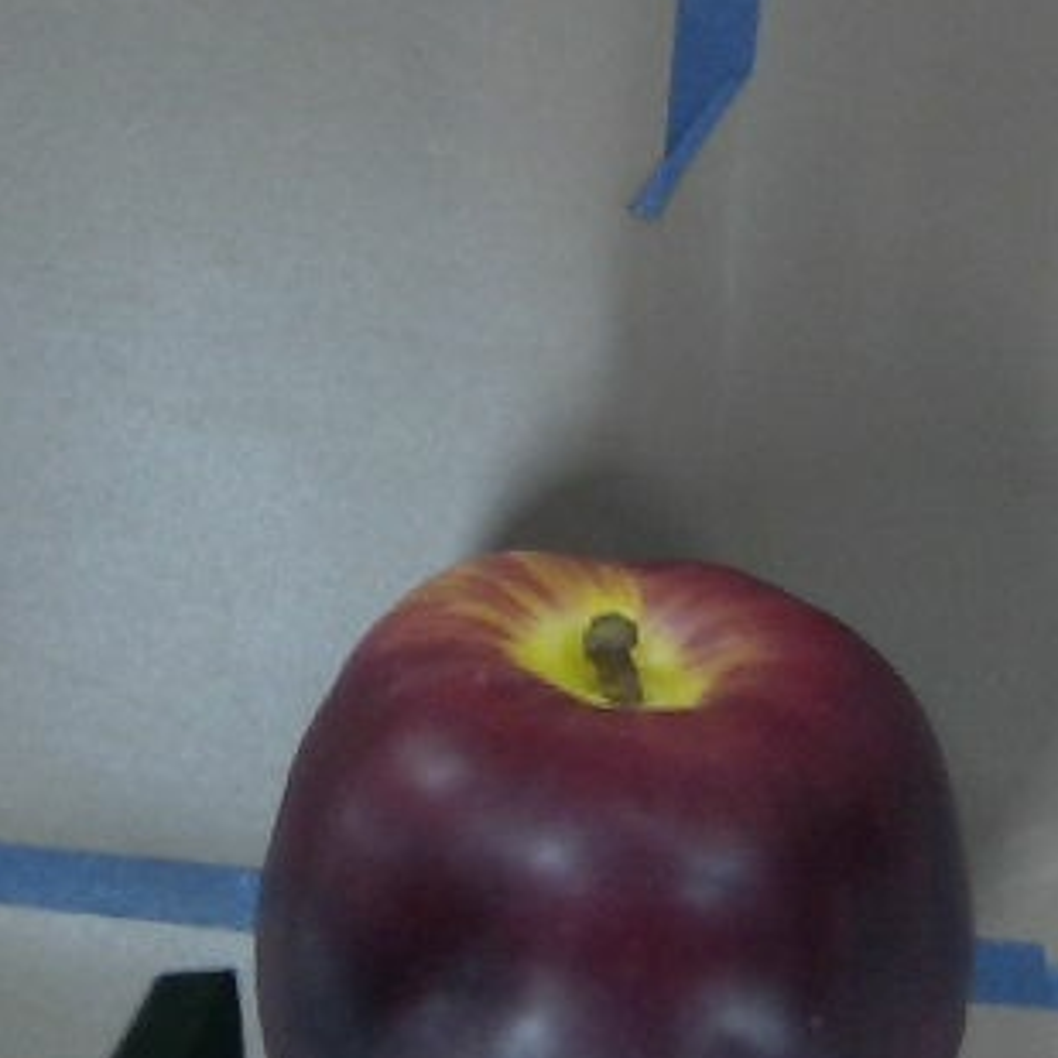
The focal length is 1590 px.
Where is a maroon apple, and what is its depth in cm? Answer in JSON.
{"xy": [618, 912], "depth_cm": 14.7}
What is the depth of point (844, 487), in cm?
20.2
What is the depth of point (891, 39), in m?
0.189
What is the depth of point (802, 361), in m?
0.199
